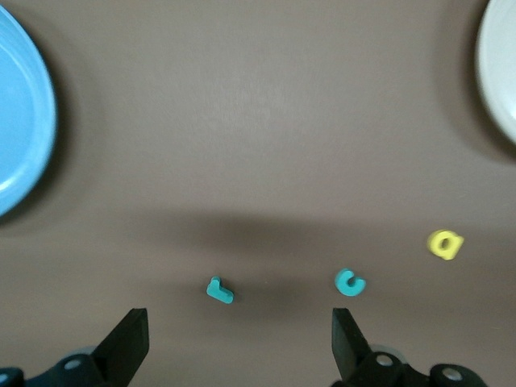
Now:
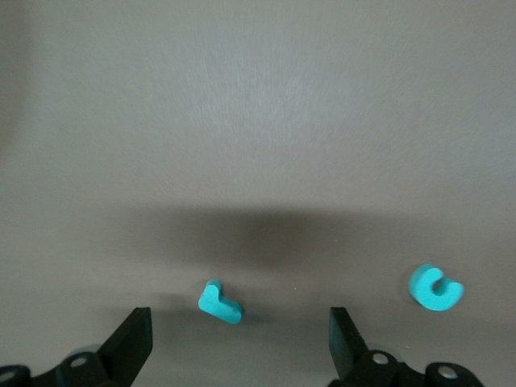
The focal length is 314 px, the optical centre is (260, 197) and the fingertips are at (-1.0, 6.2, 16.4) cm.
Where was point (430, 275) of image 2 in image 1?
[346, 274]
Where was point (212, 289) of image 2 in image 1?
[215, 282]
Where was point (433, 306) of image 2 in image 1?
[347, 293]
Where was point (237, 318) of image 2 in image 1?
[230, 300]
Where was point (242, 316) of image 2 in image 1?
[233, 298]
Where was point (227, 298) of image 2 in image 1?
[224, 288]
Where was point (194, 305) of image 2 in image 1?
[200, 286]
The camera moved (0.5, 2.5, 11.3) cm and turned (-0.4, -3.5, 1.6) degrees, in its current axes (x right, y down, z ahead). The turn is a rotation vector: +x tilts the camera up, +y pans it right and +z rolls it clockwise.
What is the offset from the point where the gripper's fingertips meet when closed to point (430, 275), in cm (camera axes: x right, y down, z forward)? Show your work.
Same point in image 1: (346, 274)
Lens distortion: small
Without the rotation = (346, 274) rotated by (0.4, 3.5, -1.6) degrees = (369, 270)
Parallax in x = 369 - 430 = -61 px
Pixels from centre = 369 - 260 = 109 px
Depth = (focal length * move right - pixels from centre * move ahead) / parallax = (314 * 0.5 - 109 * 11.3) / (-61) = (157 - 1231.7) / (-61) = -1074.7 / (-61) = 17.6 cm
Right of the camera = (x - centre x) * depth / focal length = (430 - 260) * 17.6 / 314 = 9.5 cm
Down from the camera = (y - centre y) * depth / focal length = (275 - 197) * 17.6 / 314 = 4.4 cm
Offset = (right, down, depth) - fingertips = (9.5, 4.4, 17.6) - (-1.0, 6.2, 16.4) = (10.5, -1.8, 1.2) cm
Is that point where the fingertips would close? no
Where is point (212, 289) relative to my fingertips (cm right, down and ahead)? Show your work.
Same point in image 1: (215, 282)
Lens distortion: small
Without the rotation = (215, 282) rotated by (0.4, 3.5, -1.6) degrees = (237, 280)
Parallax in x = 237 - 212 = 25 px
Pixels from centre = 237 - 260 = -23 px
Depth = (focal length * move right - pixels from centre * move ahead) / parallax = (314 * 0.5 - (-23) * 11.3) / 25 = (157 - (-259.9)) / 25 = 416.9 / 25 = 16.7 cm
Right of the camera = (x - centre x) * depth / focal length = (212 - 260) * 16.7 / 314 = -2.6 cm
Down from the camera = (y - centre y) * depth / focal length = (289 - 197) * 16.7 / 314 = 4.9 cm
Offset = (right, down, depth) - fingertips = (-2.6, 4.9, 16.7) - (-1.0, 6.2, 16.4) = (-1.6, -1.3, 0.3) cm
Is that point where the fingertips would close? maybe
